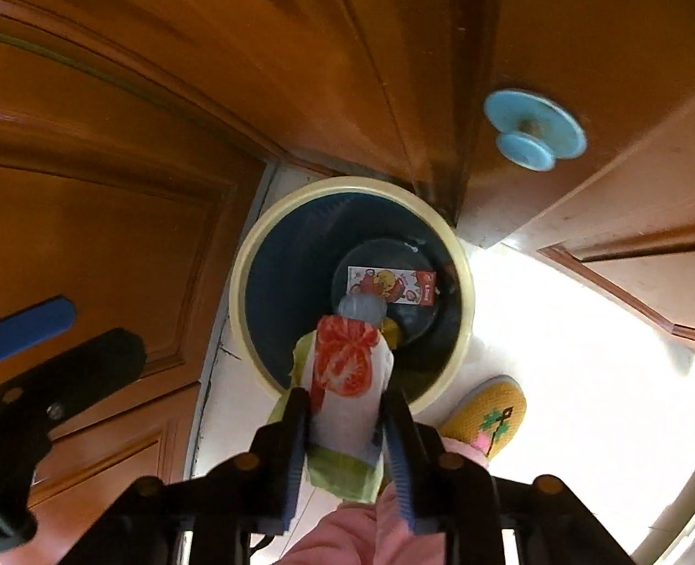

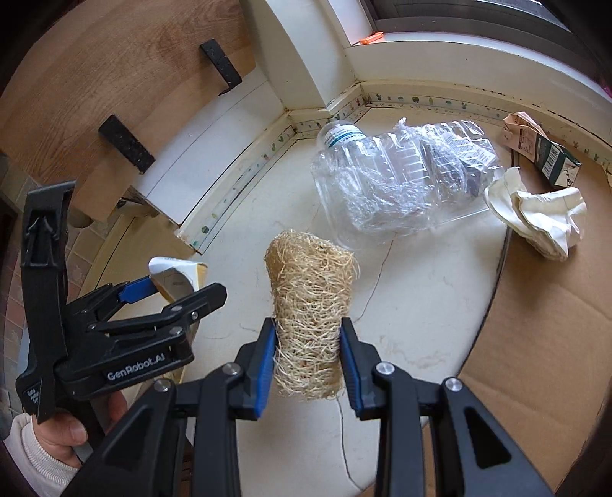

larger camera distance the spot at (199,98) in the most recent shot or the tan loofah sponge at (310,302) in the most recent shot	spot at (199,98) in the most recent shot
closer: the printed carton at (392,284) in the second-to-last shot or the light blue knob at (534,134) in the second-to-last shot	light blue knob
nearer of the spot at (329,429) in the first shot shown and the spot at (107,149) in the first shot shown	spot at (329,429) in the first shot shown
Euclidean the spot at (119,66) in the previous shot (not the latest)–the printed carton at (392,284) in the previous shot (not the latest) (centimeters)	45
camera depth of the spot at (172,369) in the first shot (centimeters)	47
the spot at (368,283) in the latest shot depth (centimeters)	19
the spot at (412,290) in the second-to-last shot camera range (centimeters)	50
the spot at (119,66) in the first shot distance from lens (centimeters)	19
